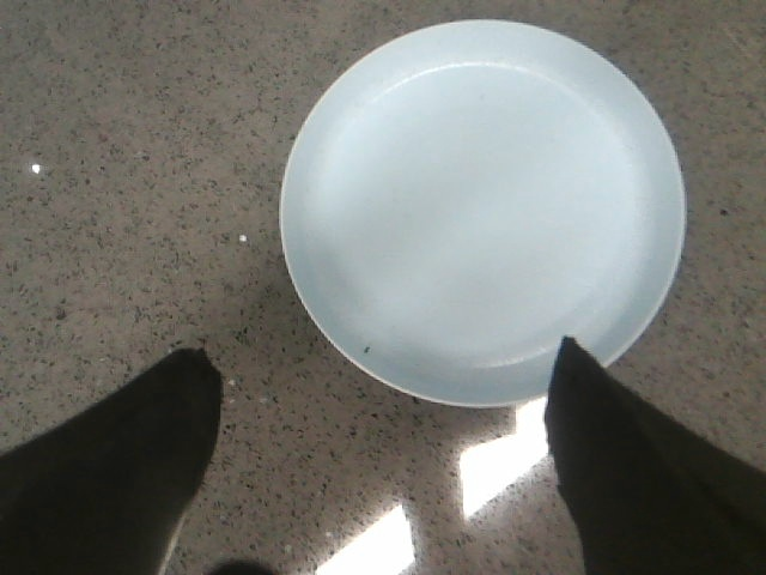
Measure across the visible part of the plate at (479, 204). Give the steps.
Actual size ~ 18.4 cm
Edge pixels: (298, 294), (664, 128)
Size in the image = sqrt((664 - 298)**2 + (294 - 128)**2) = 402 px
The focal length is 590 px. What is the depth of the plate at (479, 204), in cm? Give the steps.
Distance = focal length * actual size / size in the image = 590 * 18.4 / 402 = 27.0 cm
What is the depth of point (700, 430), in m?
0.268
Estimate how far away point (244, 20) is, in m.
0.317
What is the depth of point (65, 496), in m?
0.070
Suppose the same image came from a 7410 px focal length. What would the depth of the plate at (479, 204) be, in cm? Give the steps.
Distance = focal length * actual size / size in the image = 7410 * 18.4 / 402 = 339.2 cm
